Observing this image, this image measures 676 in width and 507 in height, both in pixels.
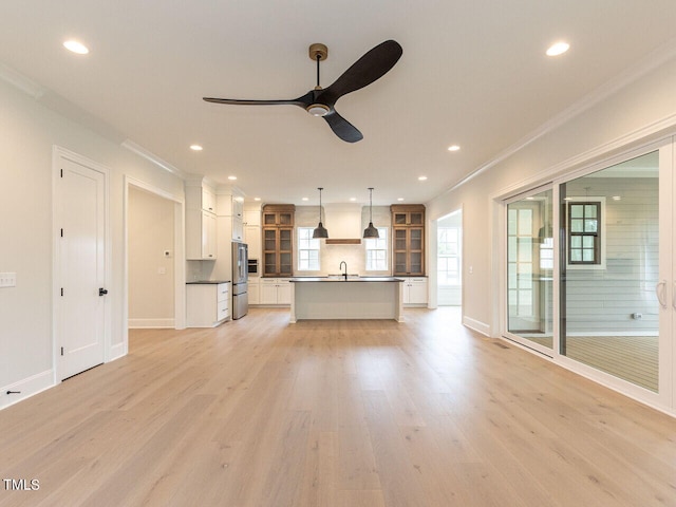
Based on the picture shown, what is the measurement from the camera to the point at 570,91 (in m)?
2.99

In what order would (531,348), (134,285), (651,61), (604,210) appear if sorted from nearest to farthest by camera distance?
(651,61) < (604,210) < (531,348) < (134,285)

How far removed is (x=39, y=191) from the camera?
10.0ft

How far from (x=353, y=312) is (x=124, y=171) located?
15.3 feet

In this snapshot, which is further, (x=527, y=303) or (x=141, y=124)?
(x=527, y=303)

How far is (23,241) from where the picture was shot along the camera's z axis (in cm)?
289

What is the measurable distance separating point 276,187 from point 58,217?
13.3ft

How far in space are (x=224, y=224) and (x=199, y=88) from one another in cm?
422

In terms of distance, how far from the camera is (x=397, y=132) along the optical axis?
3.94 m

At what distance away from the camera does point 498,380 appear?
332 cm

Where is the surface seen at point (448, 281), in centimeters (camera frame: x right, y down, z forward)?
(325, 82, 961)

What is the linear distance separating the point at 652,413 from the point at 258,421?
10.1 ft

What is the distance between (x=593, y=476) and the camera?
183 cm

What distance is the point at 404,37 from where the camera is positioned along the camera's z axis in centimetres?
225

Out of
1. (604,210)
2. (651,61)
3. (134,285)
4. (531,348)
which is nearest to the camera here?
(651,61)

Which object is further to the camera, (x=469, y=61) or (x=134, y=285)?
(x=134, y=285)

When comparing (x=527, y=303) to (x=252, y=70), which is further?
(x=527, y=303)

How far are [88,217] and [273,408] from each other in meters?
3.00

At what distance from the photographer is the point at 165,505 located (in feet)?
5.29

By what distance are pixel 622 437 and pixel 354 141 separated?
299 cm

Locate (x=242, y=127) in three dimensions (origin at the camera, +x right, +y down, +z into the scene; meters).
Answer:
(-1.10, -1.45, 3.74)

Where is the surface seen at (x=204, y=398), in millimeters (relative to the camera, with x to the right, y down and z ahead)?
(-1188, 1291, 2902)

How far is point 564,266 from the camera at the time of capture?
3.77 m
